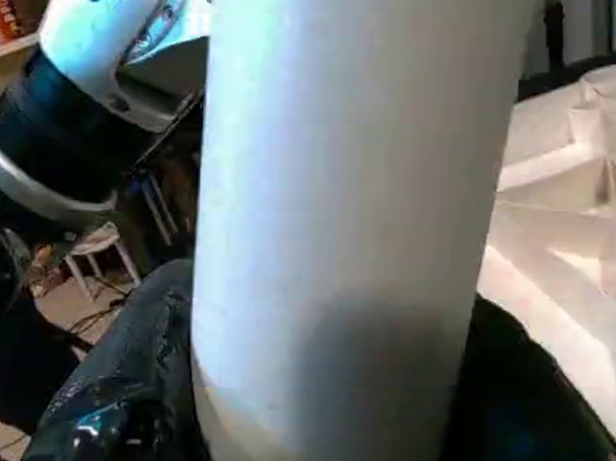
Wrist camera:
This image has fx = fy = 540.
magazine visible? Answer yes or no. No.
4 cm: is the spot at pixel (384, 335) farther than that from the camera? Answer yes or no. Yes.
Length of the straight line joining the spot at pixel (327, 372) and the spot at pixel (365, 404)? approx 0.7 cm
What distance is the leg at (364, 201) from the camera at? The camera is 6.4 cm from the leg at (364, 201).
